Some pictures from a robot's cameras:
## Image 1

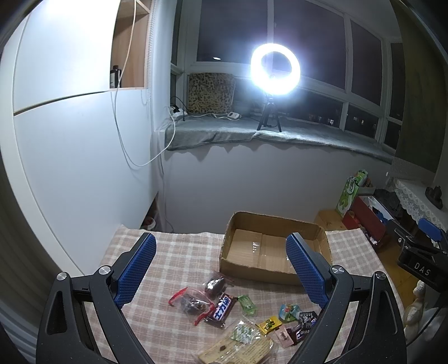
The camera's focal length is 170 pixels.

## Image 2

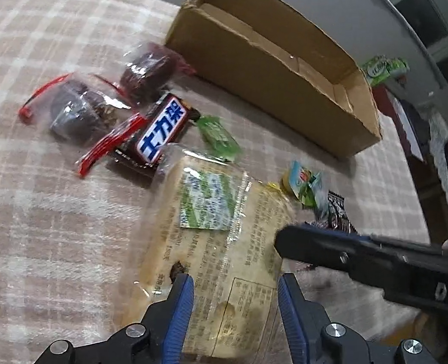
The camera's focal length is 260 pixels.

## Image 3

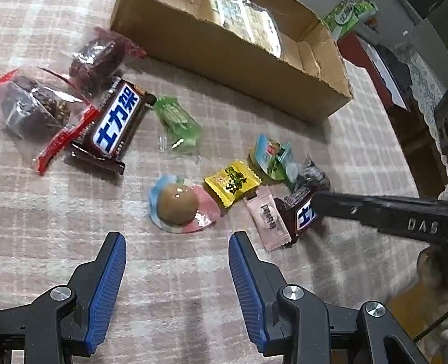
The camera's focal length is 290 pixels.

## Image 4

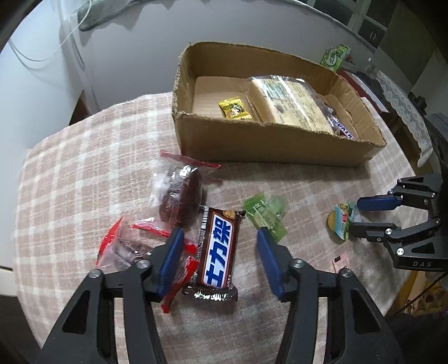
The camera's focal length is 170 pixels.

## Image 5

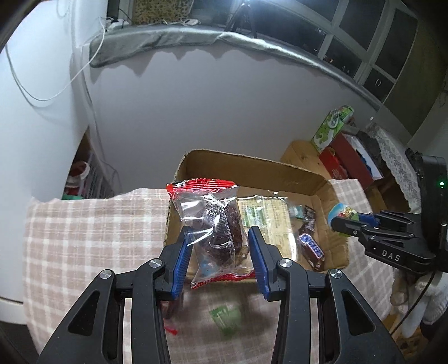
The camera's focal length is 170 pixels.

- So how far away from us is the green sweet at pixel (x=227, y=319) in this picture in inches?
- About 6.8 inches
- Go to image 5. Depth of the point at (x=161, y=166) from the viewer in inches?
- About 31.4 inches
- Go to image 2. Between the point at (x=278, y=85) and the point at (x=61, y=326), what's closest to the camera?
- The point at (x=61, y=326)
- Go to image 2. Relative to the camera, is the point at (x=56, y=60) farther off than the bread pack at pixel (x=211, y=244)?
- Yes
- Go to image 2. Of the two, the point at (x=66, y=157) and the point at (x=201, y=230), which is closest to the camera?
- The point at (x=201, y=230)
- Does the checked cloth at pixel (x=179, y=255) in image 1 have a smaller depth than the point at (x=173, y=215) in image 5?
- No
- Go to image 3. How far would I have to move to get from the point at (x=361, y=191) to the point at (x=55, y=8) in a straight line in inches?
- About 15.7 inches
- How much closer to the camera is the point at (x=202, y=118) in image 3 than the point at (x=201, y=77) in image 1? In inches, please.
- 36.2 inches
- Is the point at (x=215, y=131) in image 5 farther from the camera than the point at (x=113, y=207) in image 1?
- Yes
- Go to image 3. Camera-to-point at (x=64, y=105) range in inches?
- About 6.1 inches
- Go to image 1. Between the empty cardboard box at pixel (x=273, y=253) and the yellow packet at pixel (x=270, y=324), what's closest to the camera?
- The yellow packet
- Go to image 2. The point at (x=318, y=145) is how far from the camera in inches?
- About 11.5 inches
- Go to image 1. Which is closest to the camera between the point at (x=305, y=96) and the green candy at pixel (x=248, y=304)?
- The green candy at pixel (x=248, y=304)
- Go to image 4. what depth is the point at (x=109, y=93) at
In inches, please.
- About 19.4 inches
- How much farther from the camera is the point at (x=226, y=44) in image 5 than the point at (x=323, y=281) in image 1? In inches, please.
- 13.3 inches
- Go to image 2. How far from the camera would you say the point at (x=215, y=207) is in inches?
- About 5.3 inches
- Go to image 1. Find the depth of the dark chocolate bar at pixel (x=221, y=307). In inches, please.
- About 10.5 inches
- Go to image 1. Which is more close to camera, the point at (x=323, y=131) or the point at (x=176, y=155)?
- The point at (x=176, y=155)
